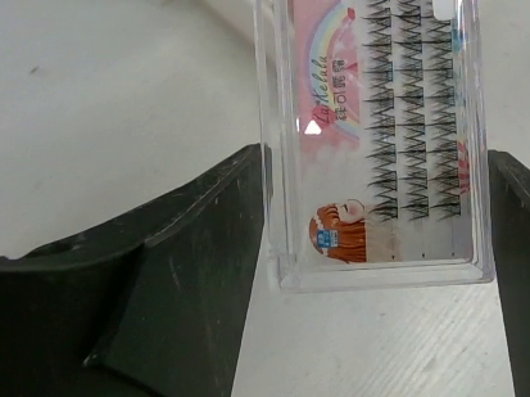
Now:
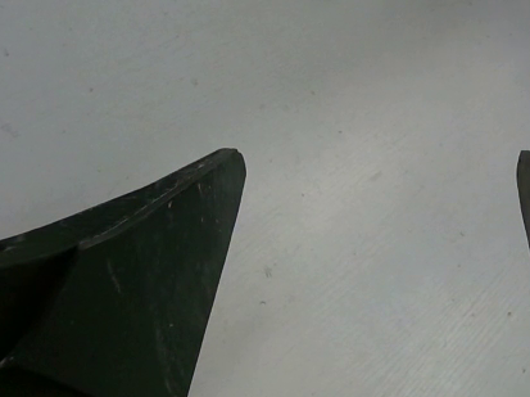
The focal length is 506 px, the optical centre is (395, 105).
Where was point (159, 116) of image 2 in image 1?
hidden
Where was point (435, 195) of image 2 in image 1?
[503, 372]
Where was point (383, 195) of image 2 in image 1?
[444, 387]
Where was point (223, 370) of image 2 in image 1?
out of view
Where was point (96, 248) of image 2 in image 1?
on the gripper
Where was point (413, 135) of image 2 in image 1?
[468, 299]
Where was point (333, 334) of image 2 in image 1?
out of view
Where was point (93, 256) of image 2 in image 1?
on the gripper
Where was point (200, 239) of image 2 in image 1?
on the gripper
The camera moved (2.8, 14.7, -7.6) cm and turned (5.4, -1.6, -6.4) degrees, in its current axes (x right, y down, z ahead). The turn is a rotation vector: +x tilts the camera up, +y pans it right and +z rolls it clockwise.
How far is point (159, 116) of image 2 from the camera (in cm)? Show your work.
Match in image 1: hidden, so can't triangulate
Depth ≈ 36.2 cm
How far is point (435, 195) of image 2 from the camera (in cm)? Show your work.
Match in image 1: (503, 372)
Lens distortion: small
With the camera's turn undone = (503, 372) rotated by (-5.4, 1.6, 6.4) degrees = (489, 450)
Disparity in y = 450 − 195 = 255 px
Pixels from centre = 450 − 105 = 345 px
Depth = (focal length × move down − pixels from centre × move ahead) ÷ disparity = (506 × 14.7 − 345 × (-7.6)) ÷ 255 = (7438.2 − (-2622)) ÷ 255 = 10060.2 ÷ 255 = 39.5 cm
